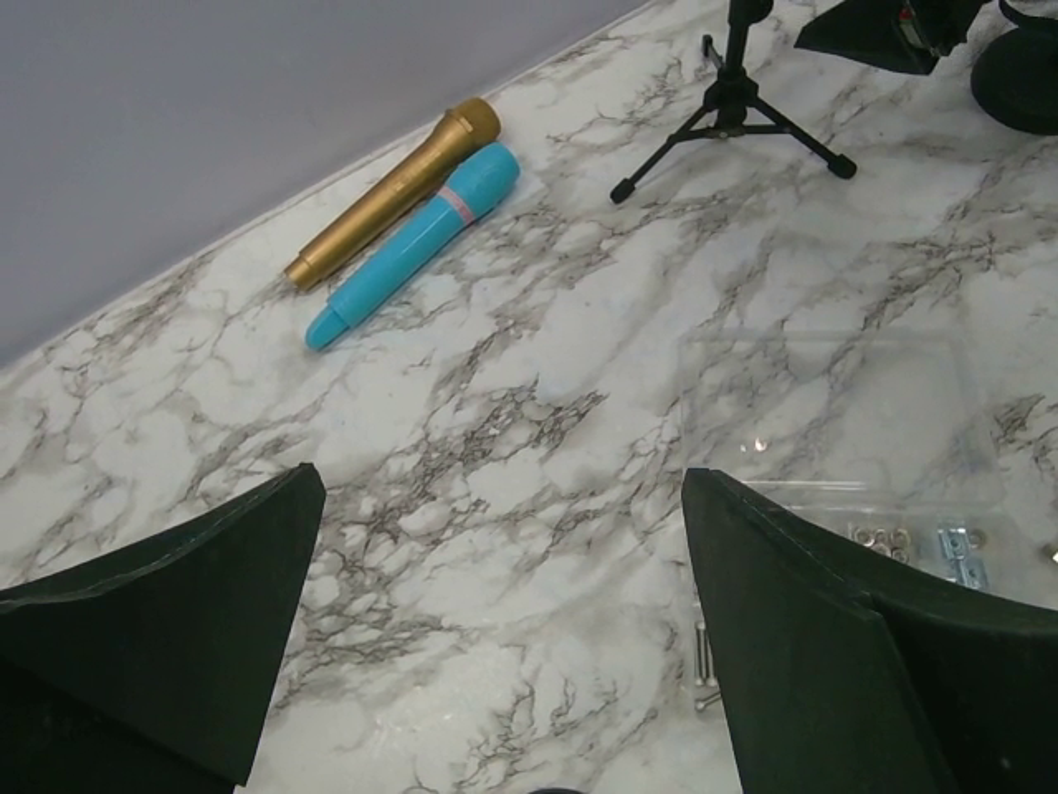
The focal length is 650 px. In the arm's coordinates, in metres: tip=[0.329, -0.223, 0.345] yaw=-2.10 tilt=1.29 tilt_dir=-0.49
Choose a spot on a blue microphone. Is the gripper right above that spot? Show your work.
Blue microphone: pixel (417, 240)
Where the gripper would land: (585, 619)
Gap right in the image ≈ -0.127 m
Gap up in the image ≈ 0.301 m
Image right, in the arm's axes = (cos(yaw), sin(yaw)) = (cos(-2.10), sin(-2.10)) = (-0.505, -0.863)
Image up, in the arm's axes = (-sin(yaw), cos(yaw)) = (0.863, -0.505)
Move = gap right × image right + gap up × image up = -0.127 × (-0.505, -0.863) + 0.301 × (0.863, -0.505) = (0.324, -0.042) m
Goal = tip + move = (0.329, -0.223) + (0.324, -0.042) = (0.653, -0.265) m
Length of the move = √(0.324² + (-0.042)²) = 0.327 m
Lined up (within 0.02 m)? 0.327 ≥ 0.02, so no
